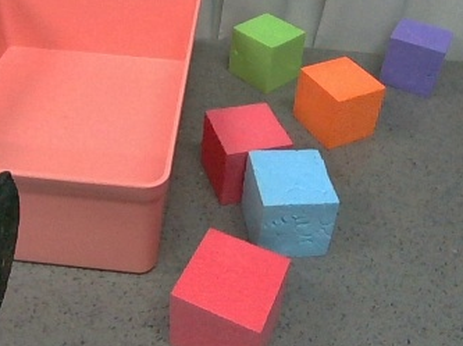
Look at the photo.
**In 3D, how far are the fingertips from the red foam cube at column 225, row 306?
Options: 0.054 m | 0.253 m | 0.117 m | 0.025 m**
0.253 m

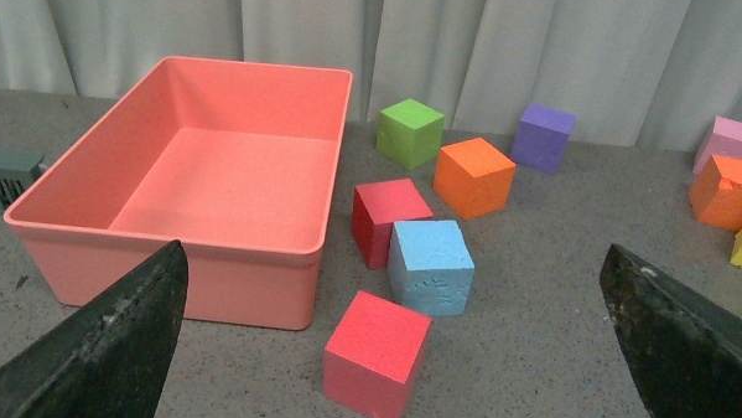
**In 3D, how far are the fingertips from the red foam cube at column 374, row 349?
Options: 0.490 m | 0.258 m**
0.258 m

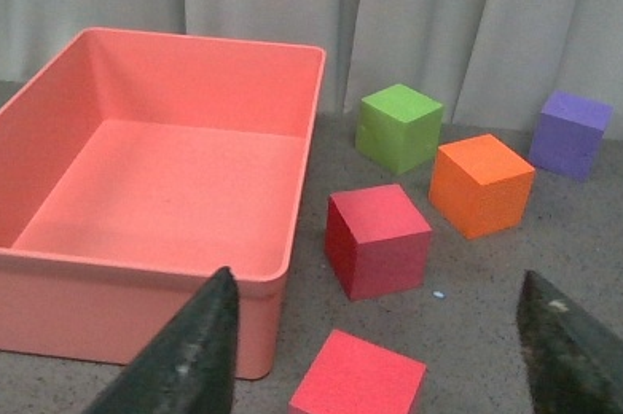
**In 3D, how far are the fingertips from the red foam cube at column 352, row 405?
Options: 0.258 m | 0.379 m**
0.258 m

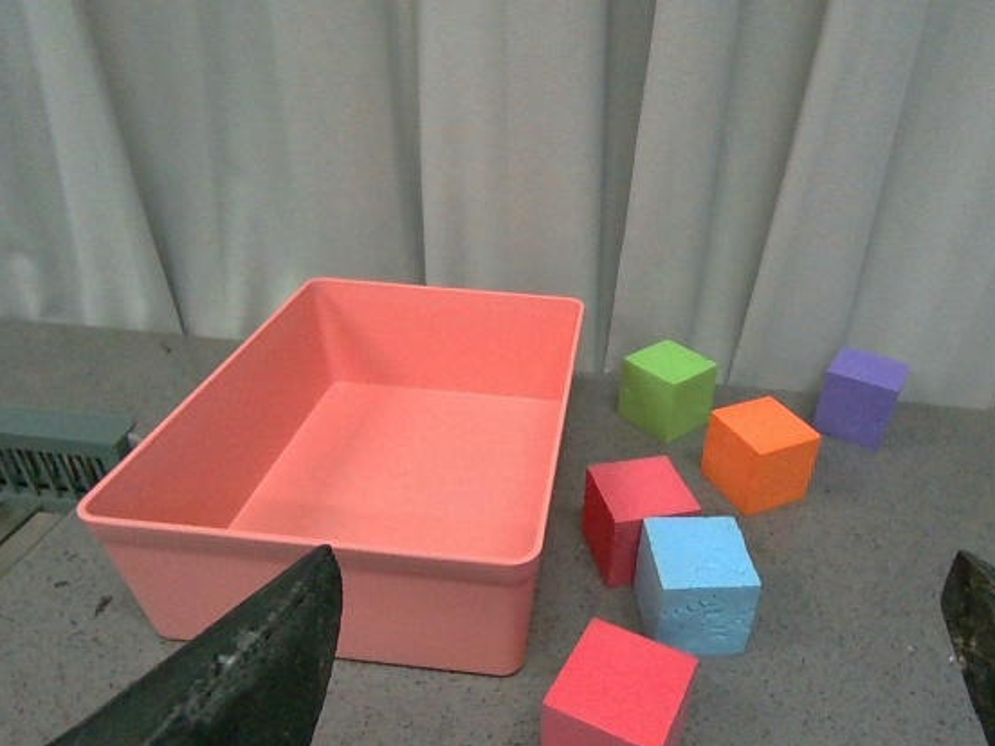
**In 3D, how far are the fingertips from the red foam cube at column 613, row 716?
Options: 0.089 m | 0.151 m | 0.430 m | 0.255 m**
0.255 m

